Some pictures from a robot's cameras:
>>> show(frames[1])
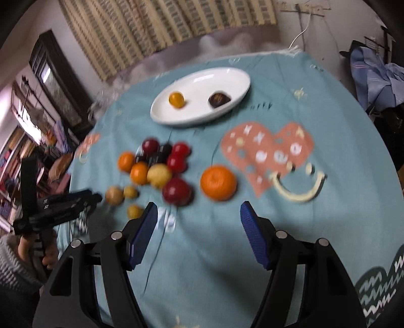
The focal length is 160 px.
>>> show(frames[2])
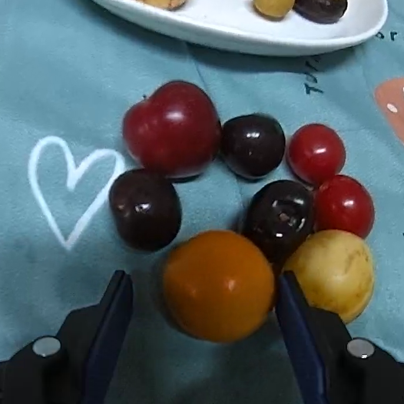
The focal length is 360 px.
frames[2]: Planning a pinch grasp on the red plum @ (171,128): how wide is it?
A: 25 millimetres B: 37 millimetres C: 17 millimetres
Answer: B
